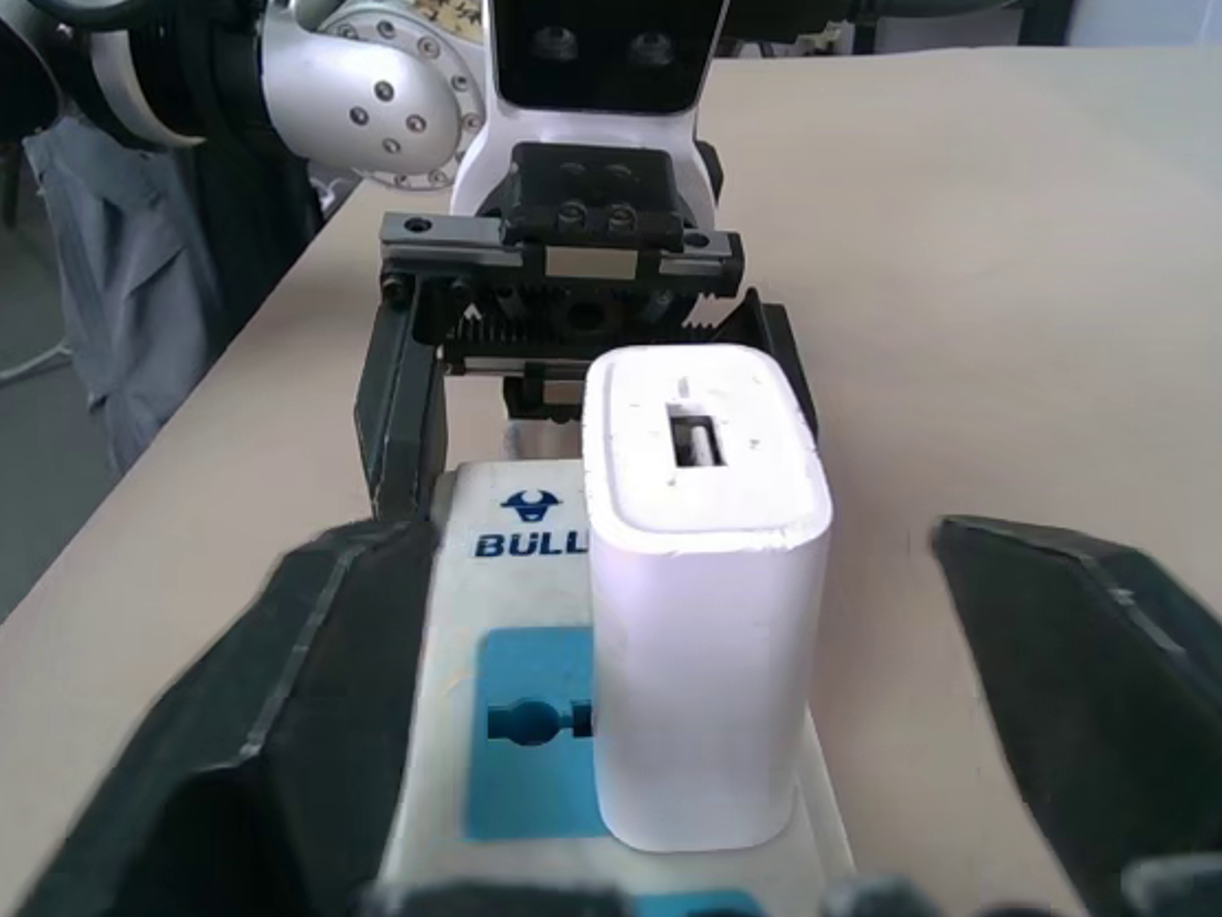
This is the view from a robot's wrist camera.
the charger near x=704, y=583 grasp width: 2.5 centimetres
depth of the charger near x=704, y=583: 9.0 centimetres
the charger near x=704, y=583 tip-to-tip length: 6.0 centimetres
